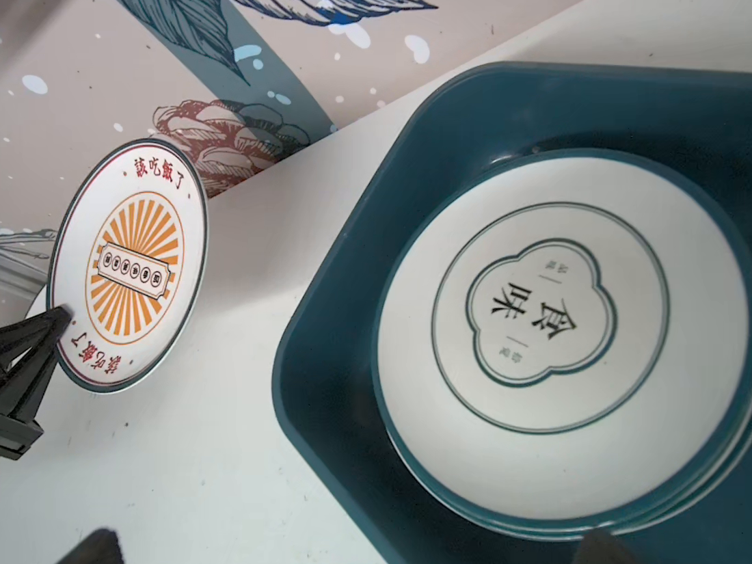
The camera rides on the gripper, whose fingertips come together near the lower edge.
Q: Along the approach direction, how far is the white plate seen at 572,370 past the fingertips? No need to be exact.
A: In the pointing direction, the distance still to close between the jaws and the white plate seen at 572,370 is 0.12 meters.
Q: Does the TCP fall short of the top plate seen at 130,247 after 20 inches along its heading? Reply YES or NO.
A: NO.
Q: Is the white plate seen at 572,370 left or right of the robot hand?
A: For alignment with the white plate seen at 572,370, the direction of travel is right.
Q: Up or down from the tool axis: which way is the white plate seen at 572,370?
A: For pointing at the white plate seen at 572,370, the required vertical shift in the gripper's own frame is down.
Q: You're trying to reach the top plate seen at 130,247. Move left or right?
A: To bring the tool in line with the top plate seen at 130,247, nudge it left.
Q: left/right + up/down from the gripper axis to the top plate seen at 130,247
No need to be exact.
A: The alignment correction needed for the top plate seen at 130,247 in the end effector's frame is 0.16 meters to the left and 0.05 meters down.
